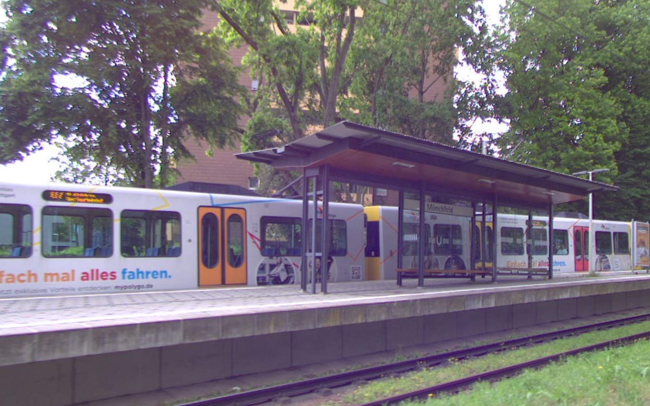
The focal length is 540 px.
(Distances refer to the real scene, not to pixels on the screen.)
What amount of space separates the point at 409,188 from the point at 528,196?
522 cm

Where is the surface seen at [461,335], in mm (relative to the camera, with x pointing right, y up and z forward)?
(3220, -3017, 12531)

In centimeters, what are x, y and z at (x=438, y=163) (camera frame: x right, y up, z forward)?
(279, 91, 1326)

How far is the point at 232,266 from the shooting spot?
16.6 meters

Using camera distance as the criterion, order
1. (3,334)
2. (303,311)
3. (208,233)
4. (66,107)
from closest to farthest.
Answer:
(3,334) < (303,311) < (208,233) < (66,107)

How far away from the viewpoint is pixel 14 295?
38.0 feet

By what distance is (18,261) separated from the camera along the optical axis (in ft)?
38.6

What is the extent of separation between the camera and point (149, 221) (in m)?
16.1

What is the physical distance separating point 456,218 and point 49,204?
13740 millimetres

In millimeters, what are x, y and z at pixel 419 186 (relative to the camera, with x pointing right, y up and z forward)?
(2580, 424, 14759)

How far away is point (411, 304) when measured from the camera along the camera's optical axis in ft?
34.4

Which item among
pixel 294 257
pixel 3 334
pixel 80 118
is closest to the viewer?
pixel 3 334

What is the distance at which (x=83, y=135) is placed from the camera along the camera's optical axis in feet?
67.2

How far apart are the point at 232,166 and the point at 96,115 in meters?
26.1

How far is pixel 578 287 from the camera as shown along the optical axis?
14.8 m

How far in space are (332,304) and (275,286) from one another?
518cm

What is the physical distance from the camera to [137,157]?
66.5 feet

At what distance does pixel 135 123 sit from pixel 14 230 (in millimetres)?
7104

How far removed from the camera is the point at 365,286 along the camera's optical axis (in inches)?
561

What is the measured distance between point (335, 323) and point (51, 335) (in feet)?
14.6

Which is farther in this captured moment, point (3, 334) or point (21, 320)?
point (21, 320)

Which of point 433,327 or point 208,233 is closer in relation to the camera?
point 433,327

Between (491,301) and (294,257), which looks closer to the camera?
(491,301)
